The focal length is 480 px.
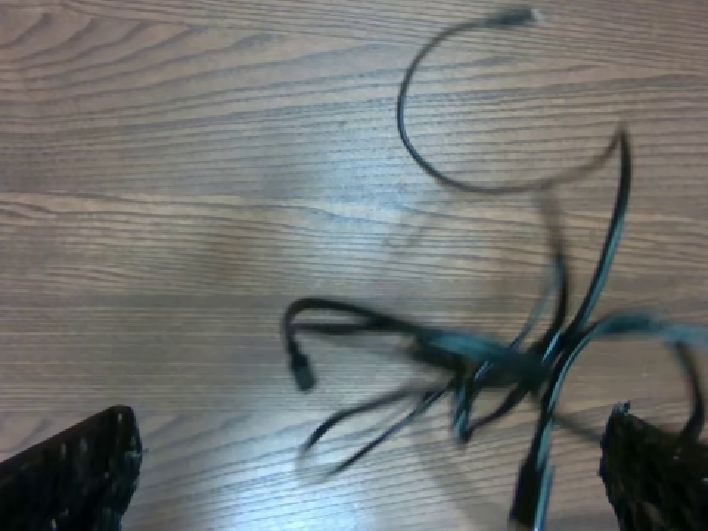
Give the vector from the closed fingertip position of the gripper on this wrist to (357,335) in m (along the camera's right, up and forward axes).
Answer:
(0.000, -0.021, 0.281)

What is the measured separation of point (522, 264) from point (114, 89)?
0.333 metres

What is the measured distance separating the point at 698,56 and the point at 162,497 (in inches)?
22.22

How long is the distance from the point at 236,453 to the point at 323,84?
0.288 metres

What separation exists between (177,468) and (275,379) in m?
0.099

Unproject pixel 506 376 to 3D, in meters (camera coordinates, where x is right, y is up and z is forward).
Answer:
(0.128, -0.093, 0.395)

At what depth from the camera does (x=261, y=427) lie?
1.227 ft

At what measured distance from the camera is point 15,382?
0.350 meters

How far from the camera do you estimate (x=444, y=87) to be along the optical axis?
14.46 inches

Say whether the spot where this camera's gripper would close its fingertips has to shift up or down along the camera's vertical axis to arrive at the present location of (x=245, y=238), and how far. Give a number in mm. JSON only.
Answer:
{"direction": "up", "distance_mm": 54}

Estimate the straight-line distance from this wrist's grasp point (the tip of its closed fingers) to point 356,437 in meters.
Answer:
0.307

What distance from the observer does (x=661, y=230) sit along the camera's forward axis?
0.400 metres

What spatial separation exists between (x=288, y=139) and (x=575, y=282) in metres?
0.262

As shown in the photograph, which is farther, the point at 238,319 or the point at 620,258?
the point at 620,258

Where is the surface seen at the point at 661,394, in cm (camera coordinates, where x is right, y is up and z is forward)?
(27.7, -11.6, 41.4)

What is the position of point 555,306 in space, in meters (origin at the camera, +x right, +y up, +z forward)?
(0.170, -0.034, 0.394)

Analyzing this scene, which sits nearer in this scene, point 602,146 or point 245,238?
point 245,238

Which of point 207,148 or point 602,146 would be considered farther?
point 602,146

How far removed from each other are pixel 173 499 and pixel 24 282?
193 mm

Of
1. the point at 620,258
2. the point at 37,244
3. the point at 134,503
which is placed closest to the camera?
the point at 37,244

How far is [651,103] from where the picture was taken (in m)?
0.389

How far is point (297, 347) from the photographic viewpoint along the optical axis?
37.2 centimetres

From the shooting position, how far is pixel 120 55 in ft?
1.113

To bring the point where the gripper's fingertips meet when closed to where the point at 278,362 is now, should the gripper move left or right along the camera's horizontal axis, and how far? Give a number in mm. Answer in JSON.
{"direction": "left", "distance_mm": 62}

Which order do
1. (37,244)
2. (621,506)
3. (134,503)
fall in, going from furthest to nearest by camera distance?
1. (134,503)
2. (37,244)
3. (621,506)

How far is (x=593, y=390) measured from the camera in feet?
1.331

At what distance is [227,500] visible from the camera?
1.234ft
